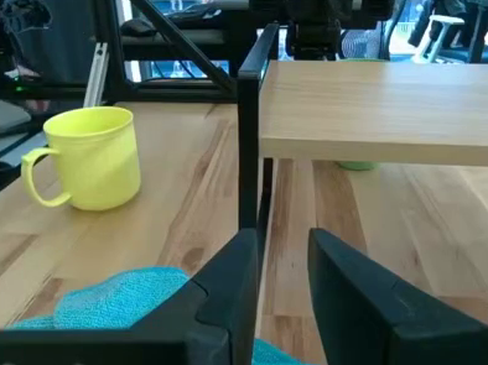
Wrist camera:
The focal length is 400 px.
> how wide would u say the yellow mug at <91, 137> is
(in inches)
4.1 in.
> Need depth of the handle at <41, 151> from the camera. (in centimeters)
36.6 cm.
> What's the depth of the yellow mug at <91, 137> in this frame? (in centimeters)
36.9 cm.
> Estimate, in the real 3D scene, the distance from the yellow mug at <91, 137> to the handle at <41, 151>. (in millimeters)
47 mm.
